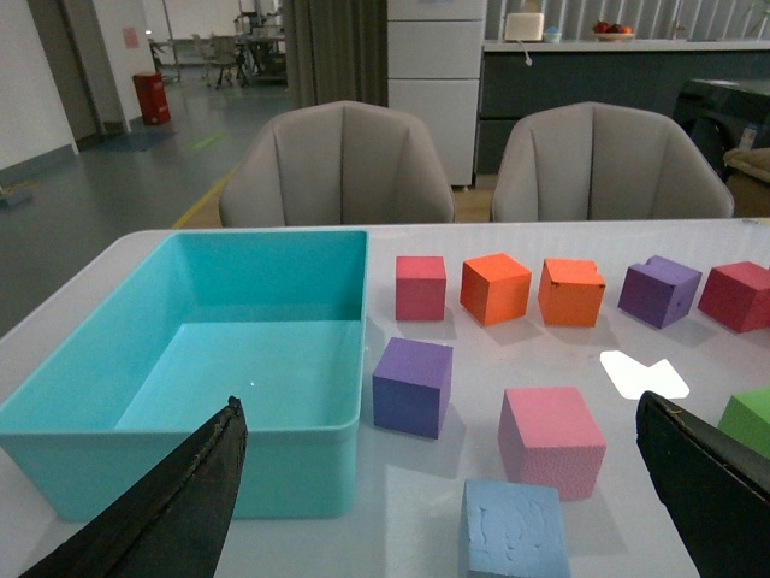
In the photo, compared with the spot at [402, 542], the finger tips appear higher.
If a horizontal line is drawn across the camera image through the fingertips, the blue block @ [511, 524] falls below it.
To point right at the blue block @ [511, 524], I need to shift 2.6 in to the right and 7.5 in down.
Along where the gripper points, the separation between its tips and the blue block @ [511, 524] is 3.9 in.
